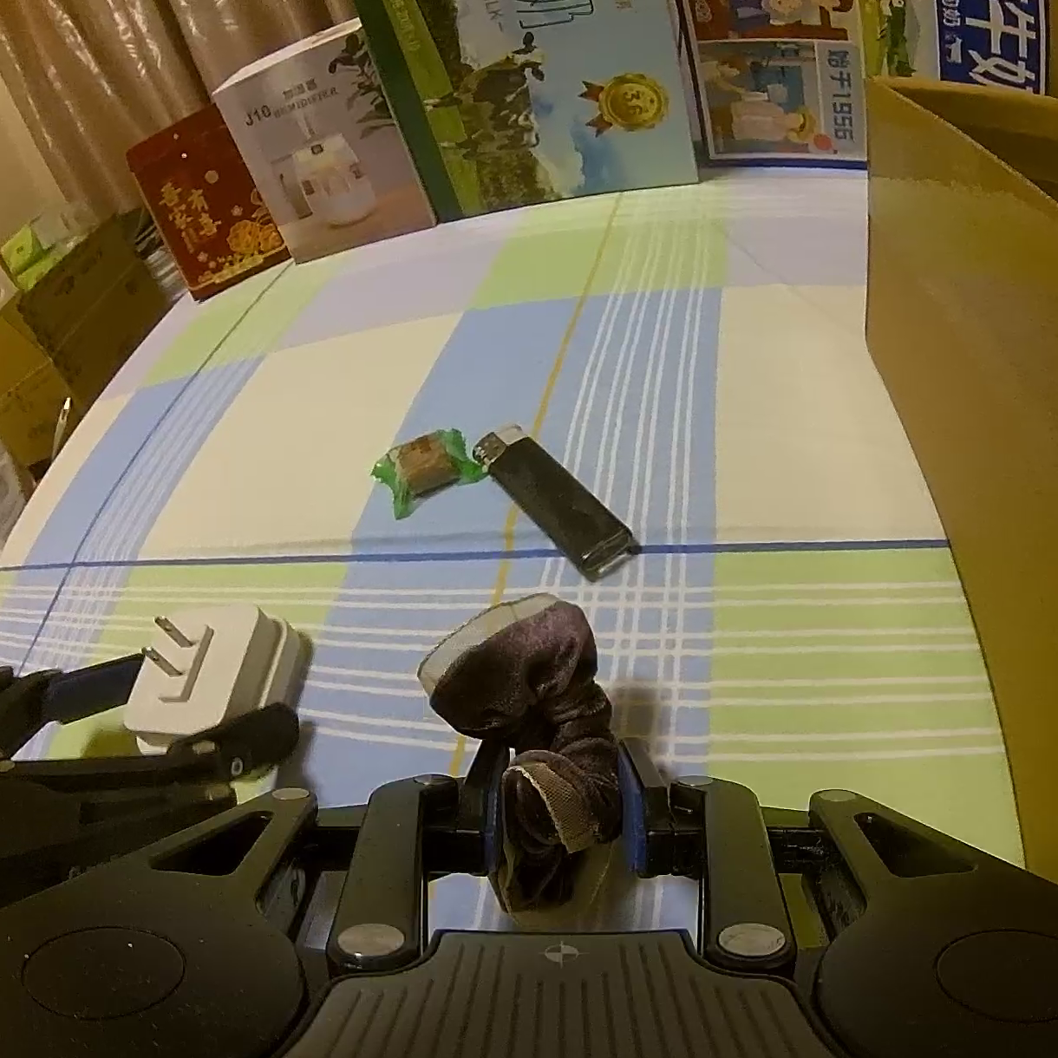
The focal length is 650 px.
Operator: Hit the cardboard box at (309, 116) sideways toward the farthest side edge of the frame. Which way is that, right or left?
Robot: Right
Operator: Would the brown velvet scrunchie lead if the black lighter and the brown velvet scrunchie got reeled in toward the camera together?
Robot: Yes
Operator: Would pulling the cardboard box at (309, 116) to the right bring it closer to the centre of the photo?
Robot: Yes
